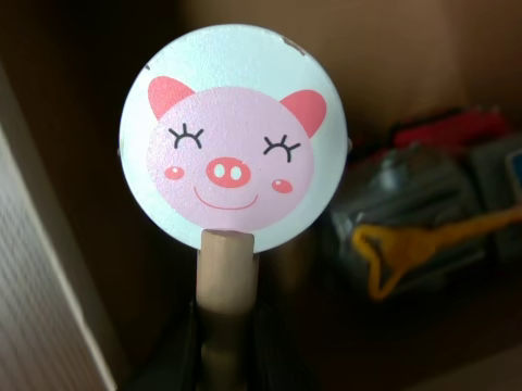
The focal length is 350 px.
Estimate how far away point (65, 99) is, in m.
0.12
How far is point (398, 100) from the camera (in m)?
0.18
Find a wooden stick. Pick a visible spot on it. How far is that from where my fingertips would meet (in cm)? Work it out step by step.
Where the fingertips would meet: at (222, 323), depth ~ 9.5 cm
Wooden stick: at (227, 264), depth ~ 8.1 cm
Ahead = object depth - fingertip depth = 8.1 - 9.5 = -1.4 cm
Right of the fingertips ~ 0.1 cm
Down from the fingertips ~ -1.9 cm
Distance = sqrt(ahead**2 + right**2 + down**2) = sqrt((-1.4)**2 + 0.1**2 + (-1.9)**2) = 2.4 cm
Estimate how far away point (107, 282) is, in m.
0.09
